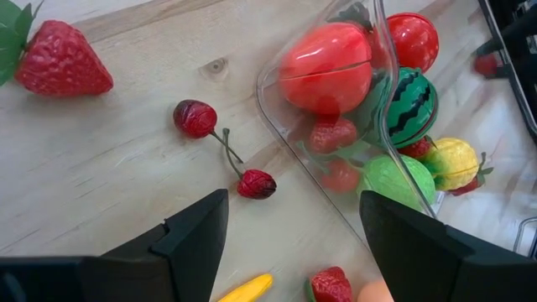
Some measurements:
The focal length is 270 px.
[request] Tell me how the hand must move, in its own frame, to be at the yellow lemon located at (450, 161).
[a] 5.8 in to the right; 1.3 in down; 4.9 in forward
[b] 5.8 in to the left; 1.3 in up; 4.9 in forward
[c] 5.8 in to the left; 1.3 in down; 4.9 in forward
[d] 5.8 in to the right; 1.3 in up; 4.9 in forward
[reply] a
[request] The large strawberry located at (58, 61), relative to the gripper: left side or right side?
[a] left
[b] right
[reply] a
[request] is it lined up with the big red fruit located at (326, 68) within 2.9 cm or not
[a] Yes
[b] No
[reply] b
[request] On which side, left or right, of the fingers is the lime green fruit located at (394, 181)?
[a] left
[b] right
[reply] b
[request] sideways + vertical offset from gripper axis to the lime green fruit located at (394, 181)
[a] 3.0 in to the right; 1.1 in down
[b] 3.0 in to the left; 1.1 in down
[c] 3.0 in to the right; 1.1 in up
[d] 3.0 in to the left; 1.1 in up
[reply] a
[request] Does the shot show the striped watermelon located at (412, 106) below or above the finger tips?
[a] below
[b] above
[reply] b
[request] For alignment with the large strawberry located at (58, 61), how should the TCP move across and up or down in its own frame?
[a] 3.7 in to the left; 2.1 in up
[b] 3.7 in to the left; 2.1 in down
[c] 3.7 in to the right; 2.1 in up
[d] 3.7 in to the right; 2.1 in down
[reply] a
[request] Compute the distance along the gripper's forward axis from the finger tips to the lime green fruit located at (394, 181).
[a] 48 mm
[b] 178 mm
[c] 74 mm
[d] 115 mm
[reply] c
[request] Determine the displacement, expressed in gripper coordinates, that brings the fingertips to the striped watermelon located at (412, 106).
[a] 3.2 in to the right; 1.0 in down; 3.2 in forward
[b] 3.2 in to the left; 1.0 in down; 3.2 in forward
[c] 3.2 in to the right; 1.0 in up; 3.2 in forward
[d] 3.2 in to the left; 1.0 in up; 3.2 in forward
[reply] c
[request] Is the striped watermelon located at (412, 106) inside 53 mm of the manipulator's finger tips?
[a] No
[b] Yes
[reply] a
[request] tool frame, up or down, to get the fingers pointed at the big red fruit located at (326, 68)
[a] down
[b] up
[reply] b
